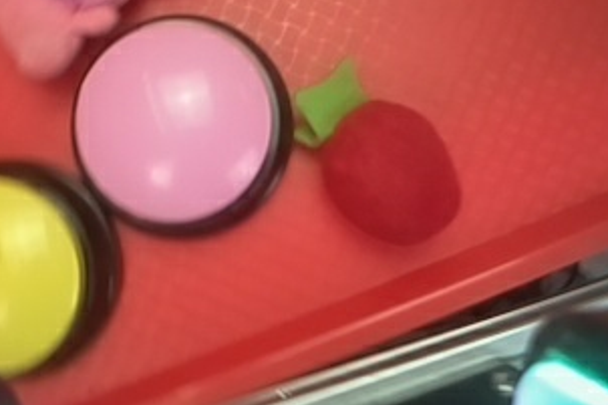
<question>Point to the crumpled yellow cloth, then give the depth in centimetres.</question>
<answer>I can't find the crumpled yellow cloth in this picture.</answer>
